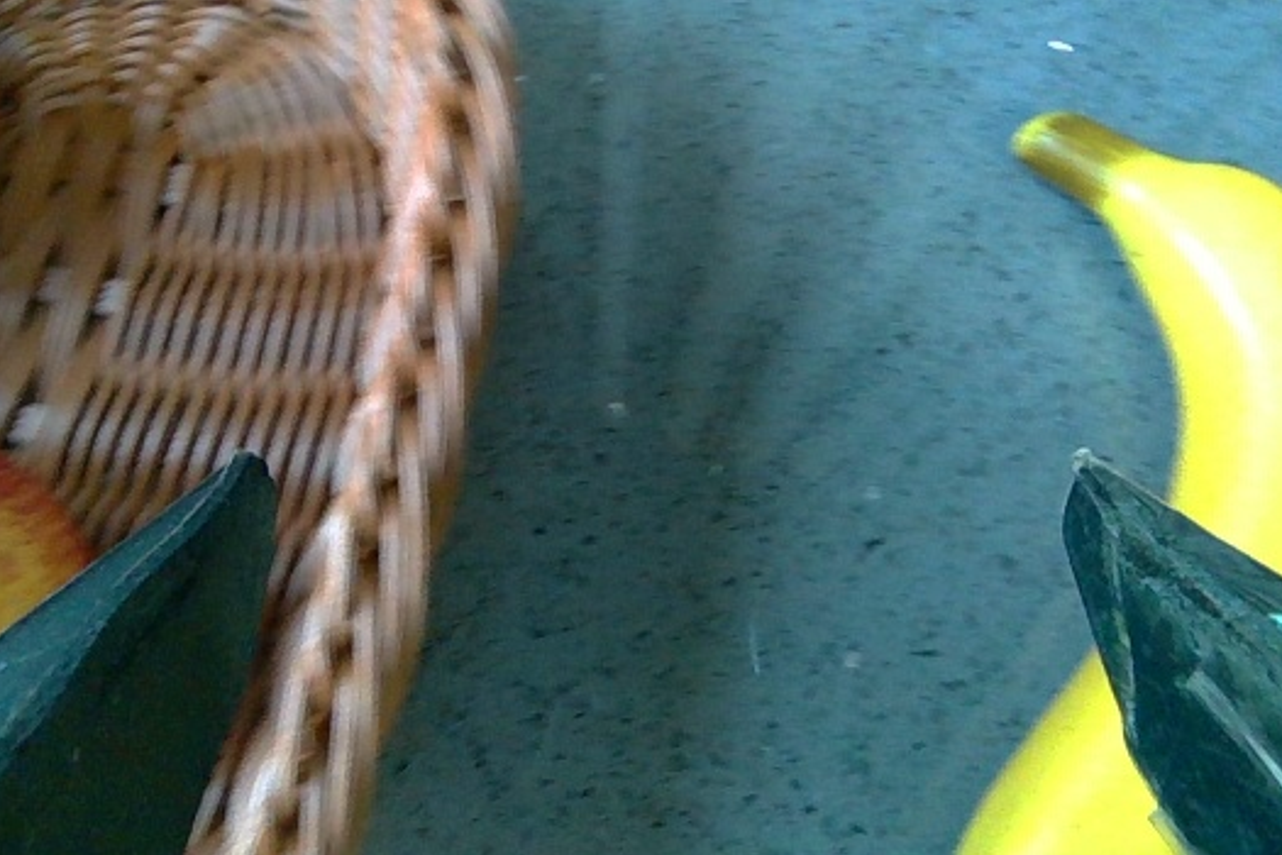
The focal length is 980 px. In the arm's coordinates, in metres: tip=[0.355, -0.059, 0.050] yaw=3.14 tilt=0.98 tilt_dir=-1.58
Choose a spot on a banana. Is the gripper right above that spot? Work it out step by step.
Banana: pixel (1244, 272)
Where the gripper would land: (594, 631)
Gap right in the image ≈ 0.136 m
Gap up in the image ≈ 0.068 m
Image right, in the arm's axes = (cos(yaw), sin(yaw)) = (cos(3.14), sin(3.14)) = (-1.000, 0.002)
Image up, in the arm's axes = (-sin(yaw), cos(yaw)) = (-0.002, -1.000)
Move = gap right × image right + gap up × image up = 0.136 × (-1.000, 0.002) + 0.068 × (-0.002, -1.000) = (-0.136, -0.068) m
New position = tip + move = (0.355, -0.059) + (-0.136, -0.068) = (0.219, -0.127) m
Distance to move = √((-0.136)² + (-0.068)²) = 0.152 m
Lined up (within 0.02 m)? 0.152 ≥ 0.02, so no
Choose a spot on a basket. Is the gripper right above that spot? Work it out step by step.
Basket: pixel (228, 233)
Where the gripper would land: (594, 631)
Gap right in the image ≈ -0.088 m
Gap up in the image ≈ 0.087 m
Image right, in the arm's axes = (cos(yaw), sin(yaw)) = (cos(3.14), sin(3.14)) = (-1.000, 0.002)
Image up, in the arm's axes = (-sin(yaw), cos(yaw)) = (-0.002, -1.000)
Move = gap right × image right + gap up × image up = -0.088 × (-1.000, 0.002) + 0.087 × (-0.002, -1.000) = (0.088, -0.087) m
New position = tip + move = (0.355, -0.059) + (0.088, -0.087) = (0.443, -0.146) m
Distance to move = √(0.088² + (-0.087)²) = 0.124 m
Lined up (within 0.02 m)? 0.124 ≥ 0.02, so no
